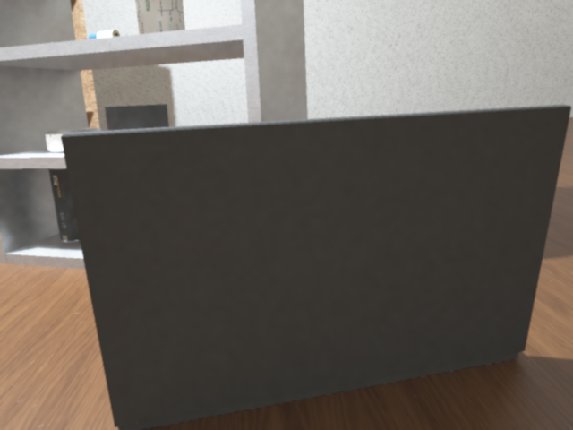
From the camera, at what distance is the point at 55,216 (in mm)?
875

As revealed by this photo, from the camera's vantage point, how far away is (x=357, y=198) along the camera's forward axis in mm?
338

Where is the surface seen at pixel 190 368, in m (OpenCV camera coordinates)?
(-0.072, 0.115, 0.353)

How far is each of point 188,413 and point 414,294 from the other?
0.20 m

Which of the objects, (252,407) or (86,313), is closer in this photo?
(252,407)

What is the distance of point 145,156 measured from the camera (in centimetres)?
29.3

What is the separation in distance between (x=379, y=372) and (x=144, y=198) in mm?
242

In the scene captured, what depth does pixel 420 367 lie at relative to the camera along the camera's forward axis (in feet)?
1.34

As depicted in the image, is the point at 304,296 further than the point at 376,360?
No

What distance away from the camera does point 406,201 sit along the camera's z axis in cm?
34.8

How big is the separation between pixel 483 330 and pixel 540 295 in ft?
0.67

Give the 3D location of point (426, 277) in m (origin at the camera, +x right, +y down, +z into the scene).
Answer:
(0.112, 0.050, 0.376)

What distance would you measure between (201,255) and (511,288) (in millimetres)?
264

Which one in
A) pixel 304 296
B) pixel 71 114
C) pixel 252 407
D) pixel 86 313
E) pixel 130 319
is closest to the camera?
pixel 130 319

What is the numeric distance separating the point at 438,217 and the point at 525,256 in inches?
3.80

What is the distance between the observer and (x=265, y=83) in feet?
2.00

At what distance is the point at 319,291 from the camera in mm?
357

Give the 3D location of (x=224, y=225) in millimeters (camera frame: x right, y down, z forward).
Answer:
(-42, 7, 321)

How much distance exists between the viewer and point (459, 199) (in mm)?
359

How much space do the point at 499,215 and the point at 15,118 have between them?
2.500ft

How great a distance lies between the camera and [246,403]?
37.7 centimetres

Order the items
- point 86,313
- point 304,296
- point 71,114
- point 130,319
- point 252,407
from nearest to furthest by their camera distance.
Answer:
1. point 130,319
2. point 304,296
3. point 252,407
4. point 86,313
5. point 71,114
